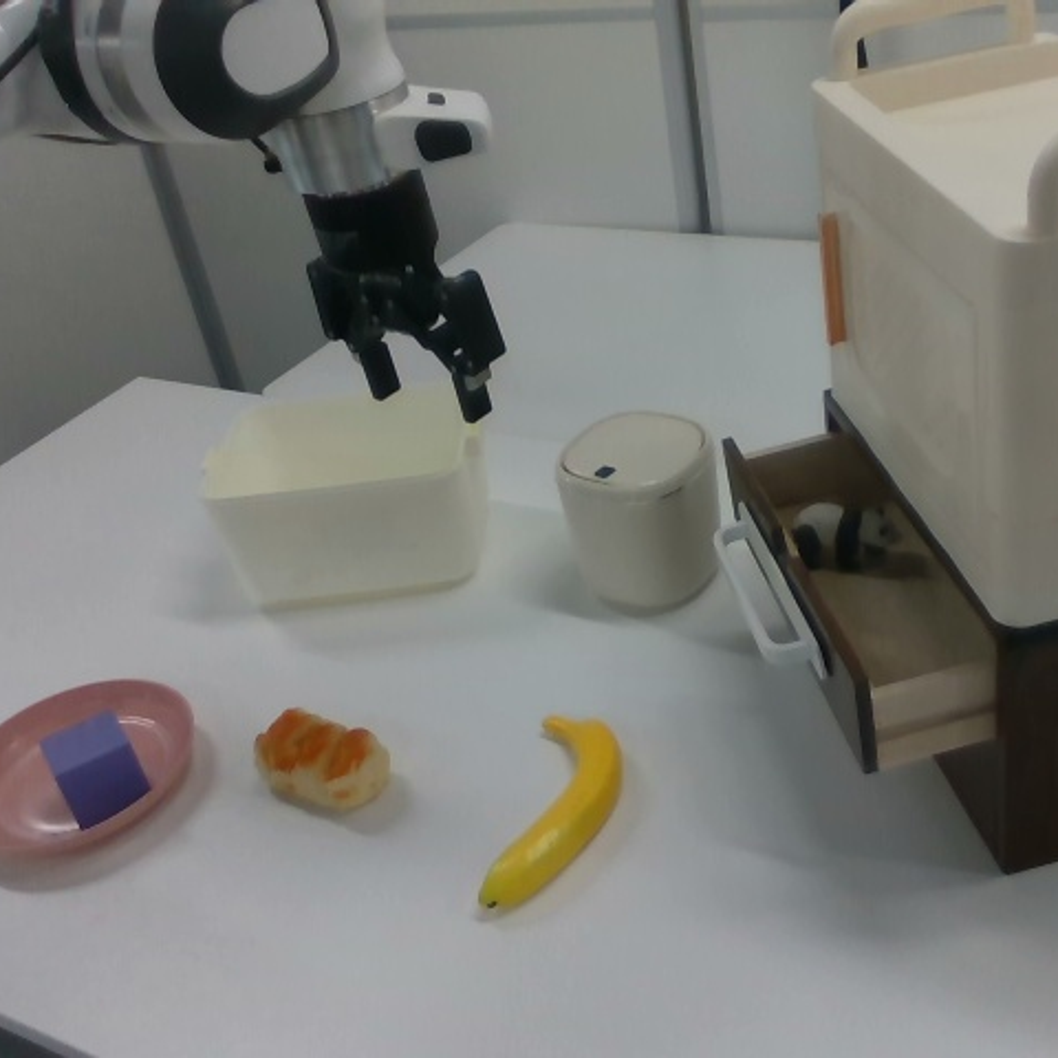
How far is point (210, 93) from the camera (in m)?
0.683
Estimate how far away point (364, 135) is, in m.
0.782
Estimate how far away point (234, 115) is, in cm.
69.8
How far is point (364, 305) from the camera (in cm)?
87.4
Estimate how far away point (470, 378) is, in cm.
86.9
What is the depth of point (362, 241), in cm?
81.9
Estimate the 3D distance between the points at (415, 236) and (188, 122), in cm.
16.9
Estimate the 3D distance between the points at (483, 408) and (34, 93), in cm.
31.6
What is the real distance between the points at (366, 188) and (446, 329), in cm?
10.3
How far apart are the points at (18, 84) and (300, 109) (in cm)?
14.7
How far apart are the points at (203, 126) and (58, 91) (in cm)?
9.4
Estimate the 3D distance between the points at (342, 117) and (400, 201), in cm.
6.3
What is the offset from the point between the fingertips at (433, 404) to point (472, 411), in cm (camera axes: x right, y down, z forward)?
3.3, 0.8, -3.7
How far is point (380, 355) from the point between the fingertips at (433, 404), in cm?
5.3
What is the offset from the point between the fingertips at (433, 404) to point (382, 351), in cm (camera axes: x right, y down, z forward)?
-3.7, -3.8, 1.1
